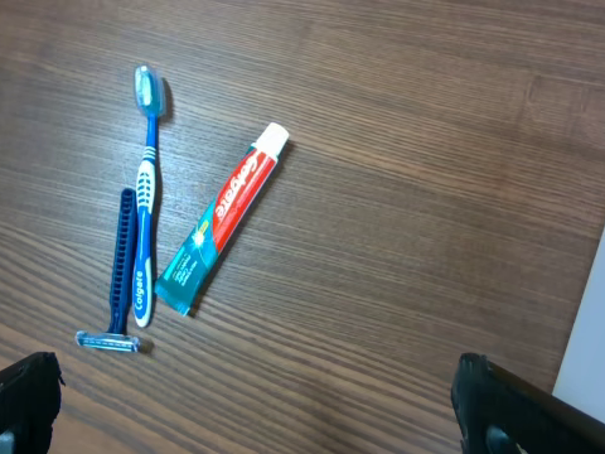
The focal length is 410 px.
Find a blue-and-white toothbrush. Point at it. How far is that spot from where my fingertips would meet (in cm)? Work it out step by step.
Where the fingertips would meet: at (254, 373), depth ≈ 9.5 cm
Blue-and-white toothbrush: at (150, 96), depth ≈ 29.6 cm
Ahead = object depth − fingertip depth = 29.6 − 9.5 = 20.1 cm
Right of the fingertips ≈ -7.7 cm
Down from the fingertips ≈ -12.9 cm
Distance = √(ahead² + right² + down²) = √(20.1² + (-7.7)² + (-12.9)²) = 25.1 cm
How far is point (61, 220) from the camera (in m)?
0.309
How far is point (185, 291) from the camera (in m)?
0.279
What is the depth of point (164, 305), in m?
0.291
